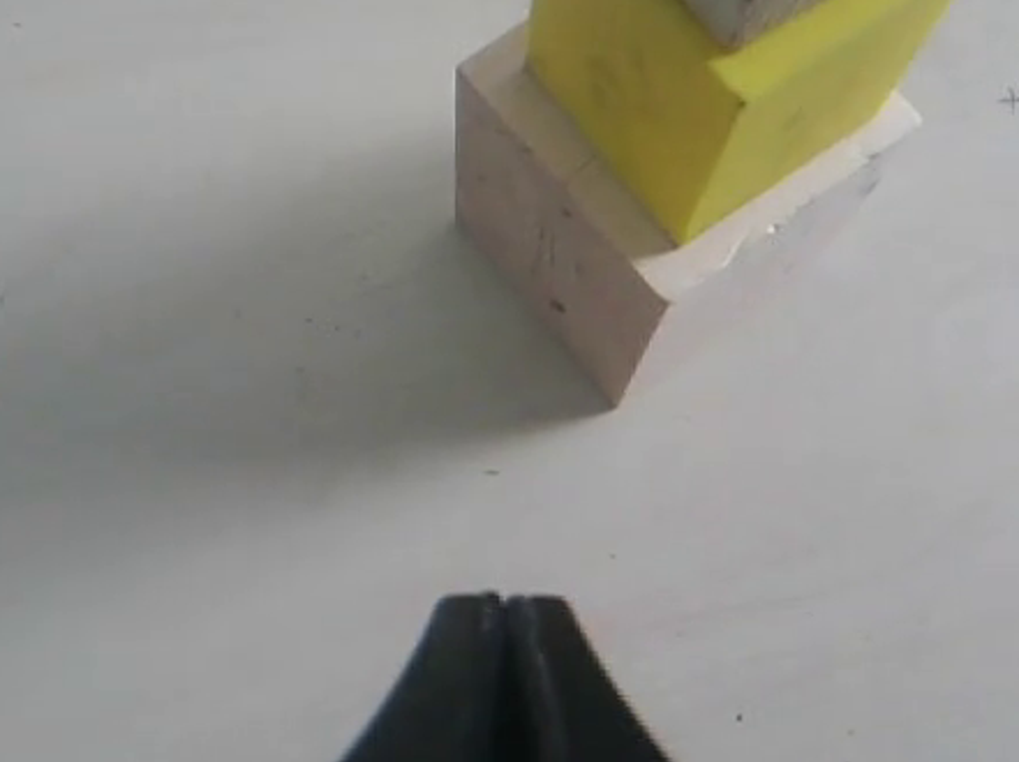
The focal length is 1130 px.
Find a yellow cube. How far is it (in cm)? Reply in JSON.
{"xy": [698, 123], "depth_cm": 21.7}
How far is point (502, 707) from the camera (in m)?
0.095
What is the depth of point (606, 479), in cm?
31.8
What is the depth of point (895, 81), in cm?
24.8
